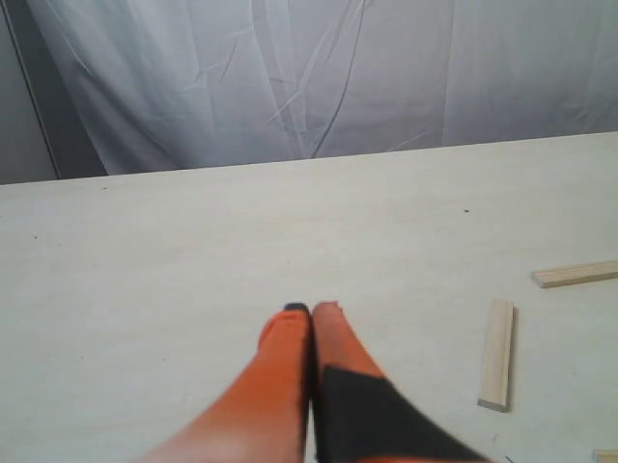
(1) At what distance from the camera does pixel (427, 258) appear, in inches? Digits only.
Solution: 18.6
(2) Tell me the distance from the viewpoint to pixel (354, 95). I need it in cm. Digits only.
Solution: 79.6
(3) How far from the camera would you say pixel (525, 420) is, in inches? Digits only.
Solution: 12.5
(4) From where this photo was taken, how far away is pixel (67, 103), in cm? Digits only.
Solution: 81.3
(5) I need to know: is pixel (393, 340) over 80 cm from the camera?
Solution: No
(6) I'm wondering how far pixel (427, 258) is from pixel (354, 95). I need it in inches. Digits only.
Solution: 15.9
